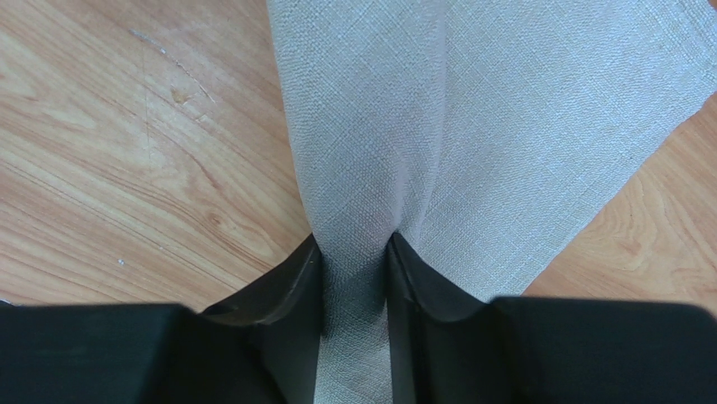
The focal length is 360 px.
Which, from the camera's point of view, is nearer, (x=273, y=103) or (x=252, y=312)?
(x=252, y=312)

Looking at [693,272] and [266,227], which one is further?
[693,272]

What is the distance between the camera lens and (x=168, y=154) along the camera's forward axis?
0.135m

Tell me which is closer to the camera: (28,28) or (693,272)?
(28,28)

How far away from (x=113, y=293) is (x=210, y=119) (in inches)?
3.27

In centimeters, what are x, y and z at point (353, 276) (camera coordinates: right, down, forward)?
(0.0, 2.7, 12.8)

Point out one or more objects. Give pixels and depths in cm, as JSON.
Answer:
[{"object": "napkin", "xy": [505, 110], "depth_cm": 14.5}]

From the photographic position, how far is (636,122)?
156 millimetres

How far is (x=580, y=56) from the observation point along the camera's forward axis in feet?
0.472

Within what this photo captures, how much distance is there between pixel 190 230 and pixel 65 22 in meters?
0.081

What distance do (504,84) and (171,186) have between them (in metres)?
0.136

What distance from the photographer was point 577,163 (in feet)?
0.516

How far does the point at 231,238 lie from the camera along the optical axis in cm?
14.7

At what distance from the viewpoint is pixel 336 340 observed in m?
0.133

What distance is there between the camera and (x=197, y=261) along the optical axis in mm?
148

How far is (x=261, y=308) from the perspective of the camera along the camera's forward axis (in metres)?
0.075

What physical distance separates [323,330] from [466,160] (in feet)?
0.286

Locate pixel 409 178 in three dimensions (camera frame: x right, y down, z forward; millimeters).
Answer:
(21, -8, 135)
